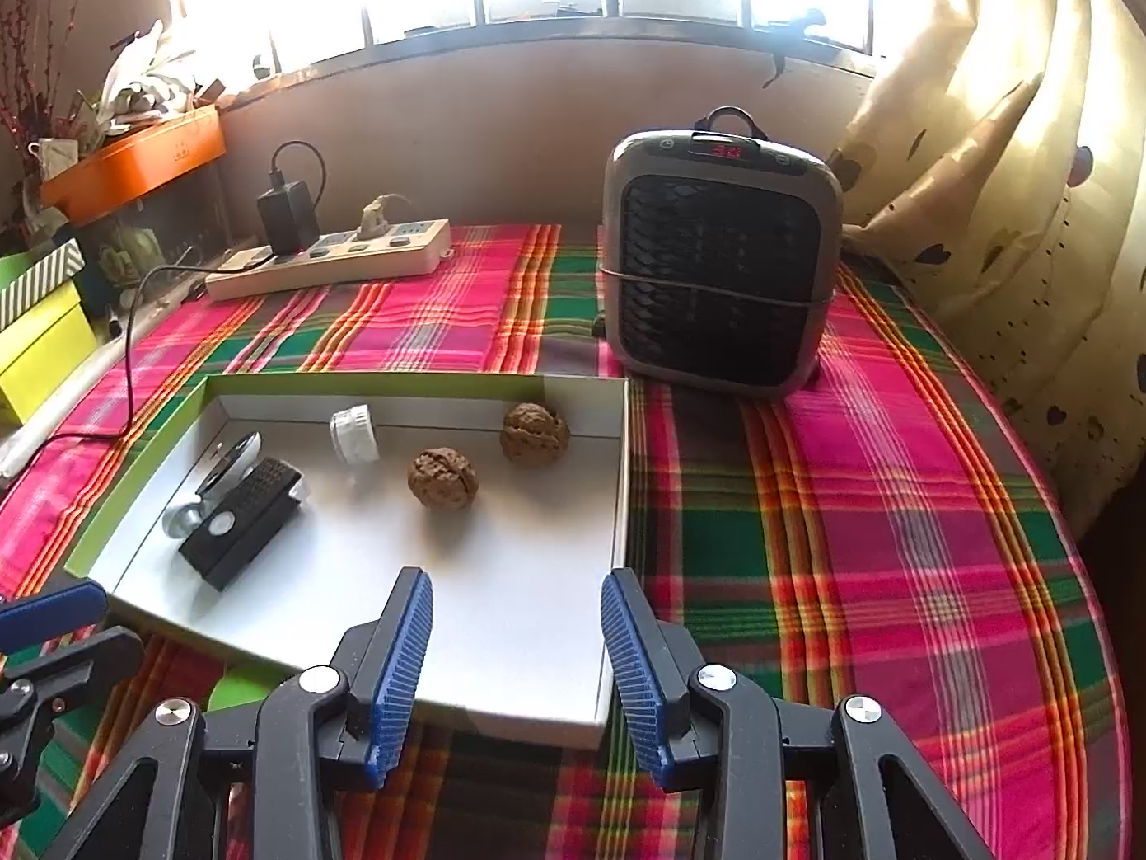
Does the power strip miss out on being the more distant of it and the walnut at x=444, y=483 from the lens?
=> No
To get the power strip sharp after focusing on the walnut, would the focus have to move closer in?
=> No
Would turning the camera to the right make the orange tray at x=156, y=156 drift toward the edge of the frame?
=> Yes
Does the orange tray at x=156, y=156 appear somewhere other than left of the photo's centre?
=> No
